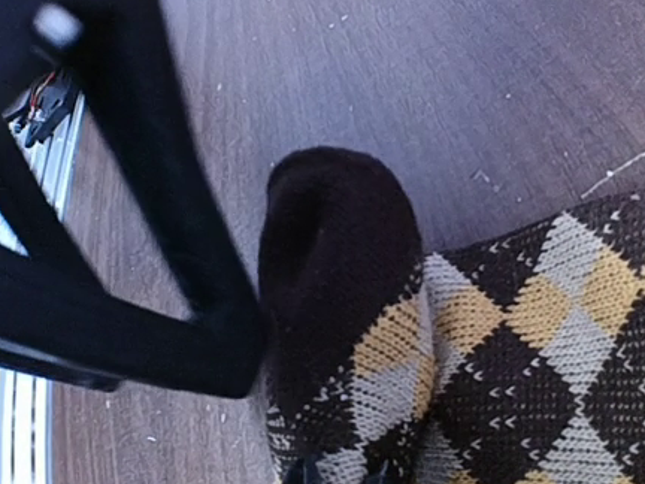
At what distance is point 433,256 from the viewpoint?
0.351 ft

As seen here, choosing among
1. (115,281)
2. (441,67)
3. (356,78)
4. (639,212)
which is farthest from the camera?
(115,281)

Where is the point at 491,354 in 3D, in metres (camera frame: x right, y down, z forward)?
(0.032, 0.022, 0.092)

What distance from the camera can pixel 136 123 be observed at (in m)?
0.07

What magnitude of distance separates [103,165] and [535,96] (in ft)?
0.72

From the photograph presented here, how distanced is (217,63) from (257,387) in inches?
5.72

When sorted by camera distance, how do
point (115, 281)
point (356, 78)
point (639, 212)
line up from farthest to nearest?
point (115, 281), point (356, 78), point (639, 212)

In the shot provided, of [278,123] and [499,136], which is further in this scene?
[278,123]

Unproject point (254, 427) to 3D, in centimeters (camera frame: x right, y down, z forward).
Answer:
(-1.9, 5.1, 13.1)

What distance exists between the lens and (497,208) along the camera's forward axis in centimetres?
10.9

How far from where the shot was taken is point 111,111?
0.239 feet

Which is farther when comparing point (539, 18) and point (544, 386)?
point (539, 18)

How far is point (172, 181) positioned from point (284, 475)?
0.06 meters

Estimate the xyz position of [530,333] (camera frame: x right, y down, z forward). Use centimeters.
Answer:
(3.9, 1.8, 8.9)

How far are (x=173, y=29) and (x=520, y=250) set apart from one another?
24.3cm

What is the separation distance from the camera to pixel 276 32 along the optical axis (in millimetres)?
192

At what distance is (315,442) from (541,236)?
58mm

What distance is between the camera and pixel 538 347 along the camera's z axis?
88 millimetres

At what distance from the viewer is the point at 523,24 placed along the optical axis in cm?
12.0

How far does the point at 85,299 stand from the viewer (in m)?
0.06

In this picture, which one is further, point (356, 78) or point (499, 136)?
point (356, 78)

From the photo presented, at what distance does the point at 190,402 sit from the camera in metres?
0.15
